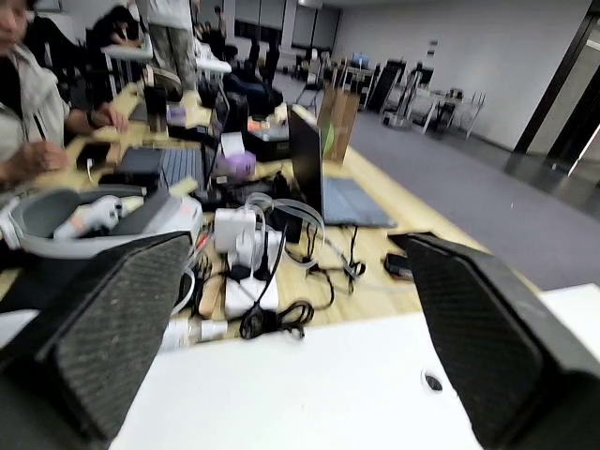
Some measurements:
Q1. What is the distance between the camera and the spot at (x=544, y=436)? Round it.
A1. Around 5 cm.

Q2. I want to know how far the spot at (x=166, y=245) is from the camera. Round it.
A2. The camera is 8 cm from the spot at (x=166, y=245).

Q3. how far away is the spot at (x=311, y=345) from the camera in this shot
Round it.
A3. About 44 cm from the camera.

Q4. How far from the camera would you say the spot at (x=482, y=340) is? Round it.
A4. Roughly 6 cm.

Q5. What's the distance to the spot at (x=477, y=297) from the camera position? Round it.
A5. 6 cm.

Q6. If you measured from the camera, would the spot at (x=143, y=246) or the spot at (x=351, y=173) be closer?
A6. Should be the spot at (x=143, y=246).

